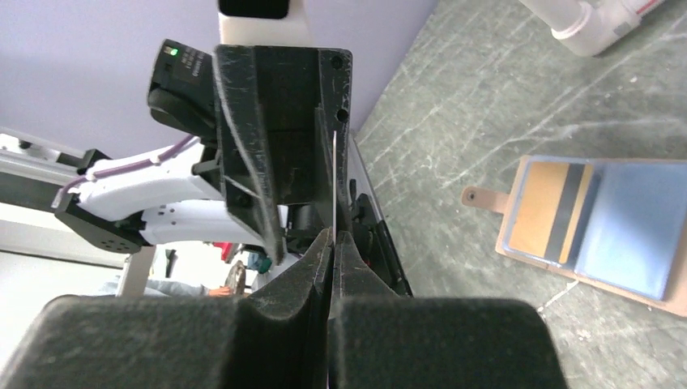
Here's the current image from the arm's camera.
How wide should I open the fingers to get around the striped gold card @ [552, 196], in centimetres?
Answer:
about 5.3 centimetres
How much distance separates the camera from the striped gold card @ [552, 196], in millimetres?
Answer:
about 309 millimetres
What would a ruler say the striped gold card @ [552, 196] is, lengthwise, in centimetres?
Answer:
about 8.6 centimetres
